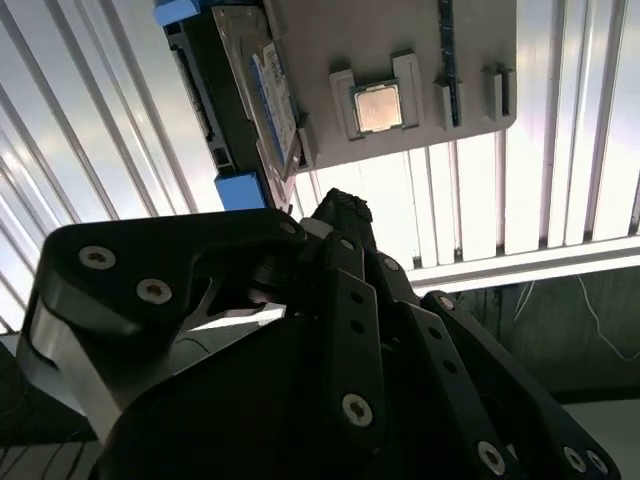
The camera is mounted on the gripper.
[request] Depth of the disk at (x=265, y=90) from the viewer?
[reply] Approximately 21.1 cm
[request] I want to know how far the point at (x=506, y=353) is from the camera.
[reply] Approximately 10.4 cm
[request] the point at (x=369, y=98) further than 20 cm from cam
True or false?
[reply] True
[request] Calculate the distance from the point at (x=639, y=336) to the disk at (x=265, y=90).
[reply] Approximately 185.1 cm
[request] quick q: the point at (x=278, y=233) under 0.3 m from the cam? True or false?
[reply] True
